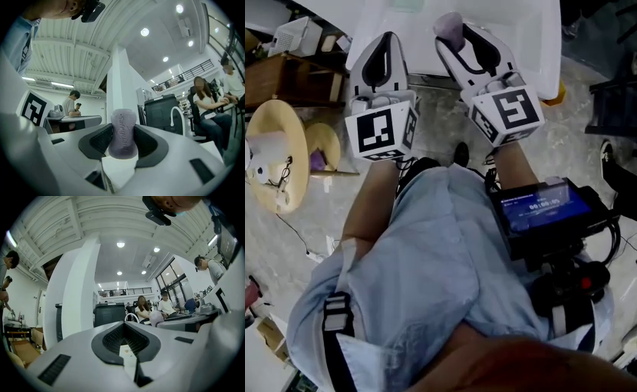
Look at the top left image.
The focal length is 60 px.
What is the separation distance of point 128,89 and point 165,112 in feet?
2.069

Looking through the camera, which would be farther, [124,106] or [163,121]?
[124,106]

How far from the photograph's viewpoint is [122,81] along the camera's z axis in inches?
36.50

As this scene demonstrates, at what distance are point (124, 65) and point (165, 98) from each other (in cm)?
94.0

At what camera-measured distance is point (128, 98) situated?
0.903 m

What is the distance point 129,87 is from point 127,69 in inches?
15.34

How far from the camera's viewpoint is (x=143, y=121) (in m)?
1.040

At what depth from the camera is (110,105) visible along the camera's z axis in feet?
5.600

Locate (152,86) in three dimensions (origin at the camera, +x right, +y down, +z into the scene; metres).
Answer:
(2.938, -1.065, 5.339)

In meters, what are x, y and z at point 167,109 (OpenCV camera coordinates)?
(0.489, 0.131, 0.538)

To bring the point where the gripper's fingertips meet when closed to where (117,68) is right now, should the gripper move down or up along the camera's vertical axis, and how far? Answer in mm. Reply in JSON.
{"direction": "up", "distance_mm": 603}

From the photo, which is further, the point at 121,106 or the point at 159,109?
the point at 121,106

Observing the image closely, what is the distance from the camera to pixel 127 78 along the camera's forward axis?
1019 millimetres

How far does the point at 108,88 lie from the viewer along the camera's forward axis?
1840mm

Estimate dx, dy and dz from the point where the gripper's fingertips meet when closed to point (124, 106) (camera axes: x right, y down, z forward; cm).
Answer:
(2.5, 8.0, 71.8)

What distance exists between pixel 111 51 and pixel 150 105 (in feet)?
6.186

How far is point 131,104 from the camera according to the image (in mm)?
915

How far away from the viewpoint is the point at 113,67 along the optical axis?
3.714 feet

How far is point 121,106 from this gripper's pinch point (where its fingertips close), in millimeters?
732

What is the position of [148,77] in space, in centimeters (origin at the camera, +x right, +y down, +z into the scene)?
(192.0, -145.8, 399.3)

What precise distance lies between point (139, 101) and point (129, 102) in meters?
1.207

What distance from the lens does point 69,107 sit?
3.237 ft

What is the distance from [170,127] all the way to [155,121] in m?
0.191

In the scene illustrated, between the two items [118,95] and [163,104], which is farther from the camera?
[118,95]
